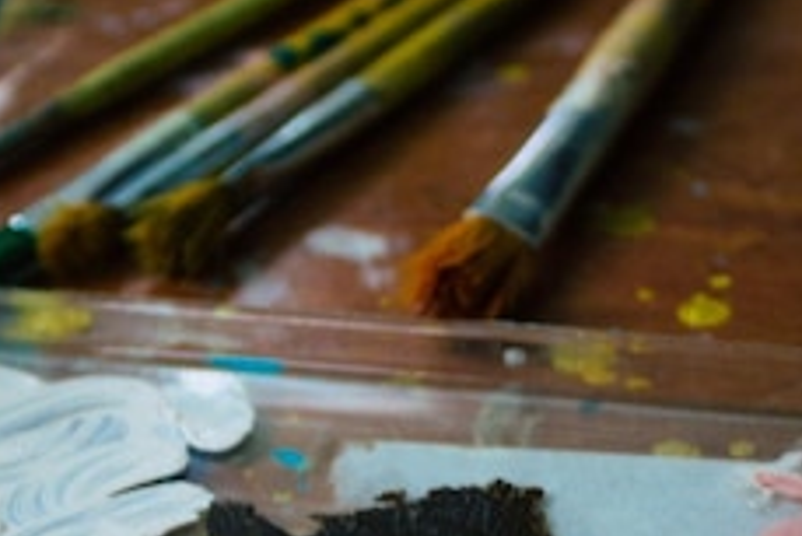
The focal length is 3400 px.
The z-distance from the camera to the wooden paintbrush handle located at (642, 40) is 68.7 centimetres.
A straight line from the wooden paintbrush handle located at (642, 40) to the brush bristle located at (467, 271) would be 10.0 centimetres long.
